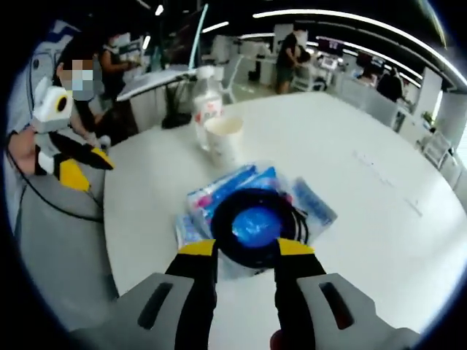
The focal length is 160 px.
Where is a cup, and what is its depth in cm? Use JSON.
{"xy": [224, 146], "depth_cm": 25.6}
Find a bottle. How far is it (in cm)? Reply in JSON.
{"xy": [206, 94], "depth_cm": 25.7}
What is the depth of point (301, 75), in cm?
232.6
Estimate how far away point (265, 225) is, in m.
0.191
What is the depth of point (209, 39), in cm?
322.0
